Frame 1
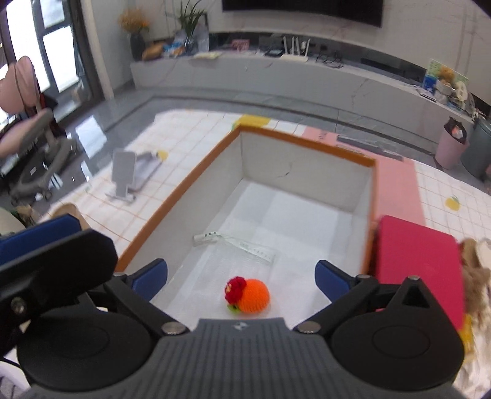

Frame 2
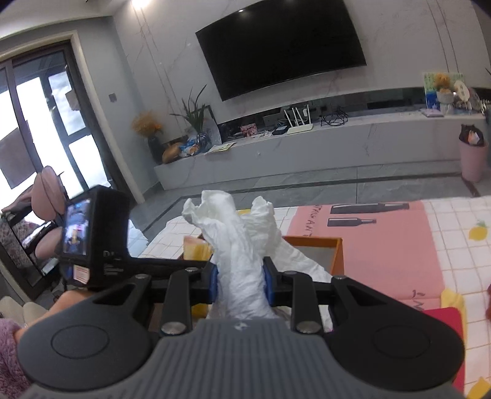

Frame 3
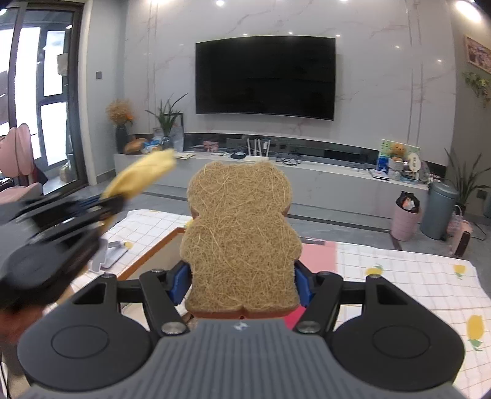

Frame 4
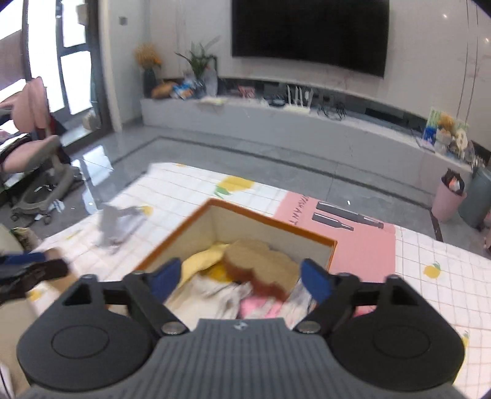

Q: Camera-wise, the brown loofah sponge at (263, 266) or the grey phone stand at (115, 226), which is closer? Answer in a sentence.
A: The brown loofah sponge is nearer the lens.
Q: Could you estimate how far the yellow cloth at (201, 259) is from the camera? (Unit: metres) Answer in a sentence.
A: It's 0.333 m away.
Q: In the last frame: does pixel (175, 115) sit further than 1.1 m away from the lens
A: yes
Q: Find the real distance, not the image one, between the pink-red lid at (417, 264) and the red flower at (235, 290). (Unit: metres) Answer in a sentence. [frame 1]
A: I'd say 0.197 m.
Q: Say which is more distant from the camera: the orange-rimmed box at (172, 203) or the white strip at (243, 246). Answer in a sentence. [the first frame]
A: The white strip sits farther back.
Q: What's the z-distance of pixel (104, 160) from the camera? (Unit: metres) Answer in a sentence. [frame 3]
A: I'd estimate 2.373 m.
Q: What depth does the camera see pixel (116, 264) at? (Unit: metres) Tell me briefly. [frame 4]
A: 0.377 m.
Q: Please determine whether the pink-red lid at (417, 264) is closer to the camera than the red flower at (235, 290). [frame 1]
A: yes
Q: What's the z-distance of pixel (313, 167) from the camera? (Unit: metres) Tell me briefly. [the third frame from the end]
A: Estimated at 1.614 m.
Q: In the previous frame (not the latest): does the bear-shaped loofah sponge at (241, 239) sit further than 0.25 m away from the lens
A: no
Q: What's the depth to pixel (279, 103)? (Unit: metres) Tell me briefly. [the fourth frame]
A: Close to 1.620 m.
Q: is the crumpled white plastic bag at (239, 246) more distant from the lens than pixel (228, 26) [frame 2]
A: no
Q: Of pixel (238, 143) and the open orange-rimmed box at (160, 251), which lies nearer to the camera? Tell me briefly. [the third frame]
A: Closer: the open orange-rimmed box at (160, 251)
